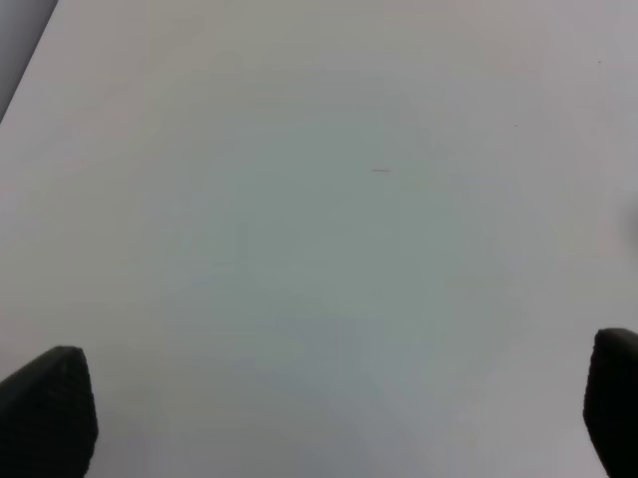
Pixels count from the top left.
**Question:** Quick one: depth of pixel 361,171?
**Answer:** 44.5 cm

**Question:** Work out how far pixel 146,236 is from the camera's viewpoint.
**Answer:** 40.9 cm

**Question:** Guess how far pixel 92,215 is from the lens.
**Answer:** 41.6 cm

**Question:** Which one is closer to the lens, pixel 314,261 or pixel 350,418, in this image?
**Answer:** pixel 350,418

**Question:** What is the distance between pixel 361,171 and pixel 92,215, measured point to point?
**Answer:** 19.0 cm

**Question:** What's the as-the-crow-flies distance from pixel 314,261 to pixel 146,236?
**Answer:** 11.4 cm

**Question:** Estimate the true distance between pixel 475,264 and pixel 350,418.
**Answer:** 13.5 cm

